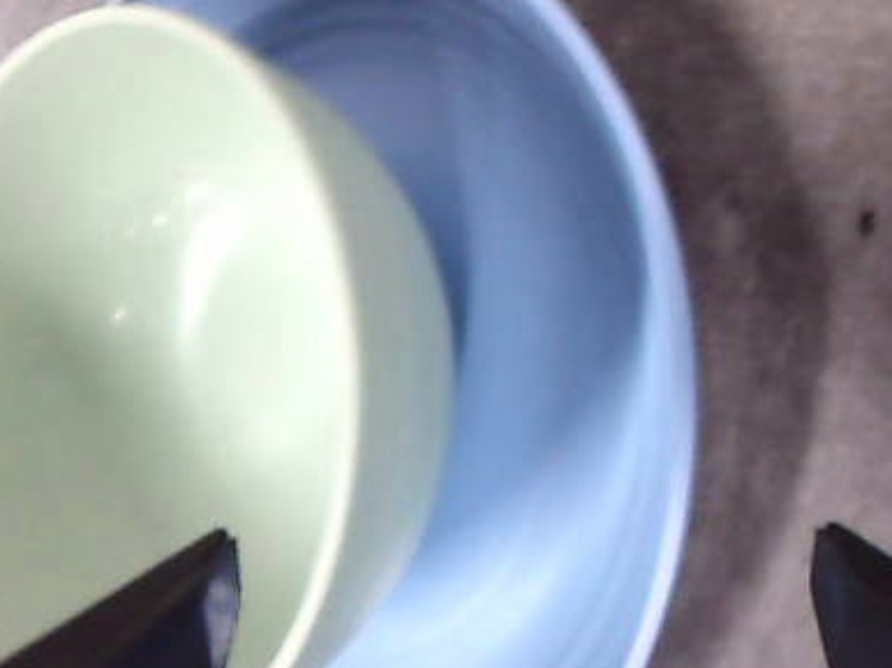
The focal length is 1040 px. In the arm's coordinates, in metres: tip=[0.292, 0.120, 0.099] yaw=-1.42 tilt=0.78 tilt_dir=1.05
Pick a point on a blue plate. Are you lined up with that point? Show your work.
Blue plate: pixel (634, 451)
Going straight down, the gripper lands at: (777, 514)
Error right in the picture ≈ -0.022 m
Error up in the picture ≈ 0.010 m
Picture right, in the arm's axes = (cos(yaw), sin(yaw)) = (cos(-1.42), sin(-1.42)) = (0.150, -0.989)
Picture up, in the arm's axes = (-sin(yaw), cos(yaw)) = (0.989, 0.150)
Move = error right × picture right + error up × picture up = -0.022 × (0.150, -0.989) + 0.010 × (0.989, 0.150) = (0.007, 0.023) m
Target = tip + move = (0.292, 0.120) + (0.007, 0.023) = (0.299, 0.143) m
Distance to move = √(0.007² + 0.023²) = 0.024 m
Lined up (within 0.02 m)? 0.024 ≥ 0.02, so no
